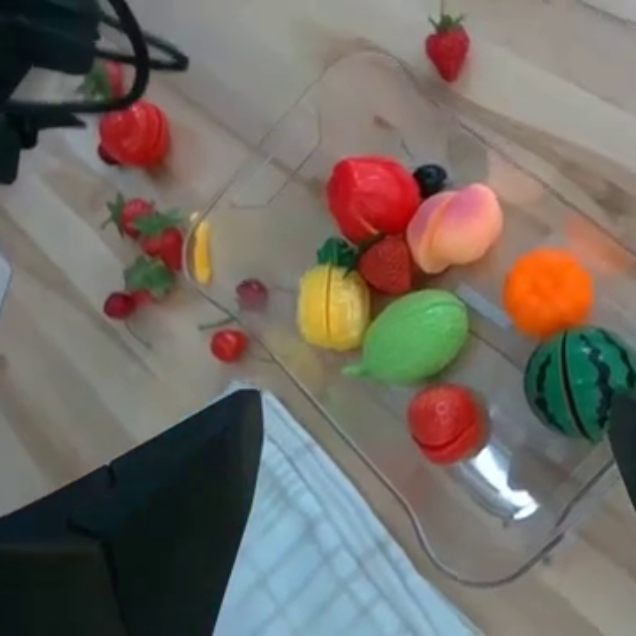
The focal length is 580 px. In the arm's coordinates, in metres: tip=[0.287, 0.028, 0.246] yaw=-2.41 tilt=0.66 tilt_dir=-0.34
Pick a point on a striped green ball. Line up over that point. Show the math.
Striped green ball: at (578, 382)
Going straight down, the gripper lands at: (559, 431)
Offset right in the image: about 0.011 m
Offset up in the image: about 0.023 m
Image right, in the arm's axes = (cos(yaw), sin(yaw)) = (cos(-2.41), sin(-2.41)) = (-0.744, -0.668)
Image up, in the arm's axes = (-sin(yaw), cos(yaw)) = (0.668, -0.744)
Move = offset right * image right + offset up * image up = 0.011 * (-0.744, -0.668) + 0.023 * (0.668, -0.744) = (0.007, -0.024) m
New position = tip + move = (0.287, 0.028) + (0.007, -0.024) = (0.294, 0.004) m
Length of the move = sqrt(0.007^2 + (-0.024)^2) = 0.025 m
Lined up to begin with (within 0.02 m)? 0.025 >= 0.02, so no
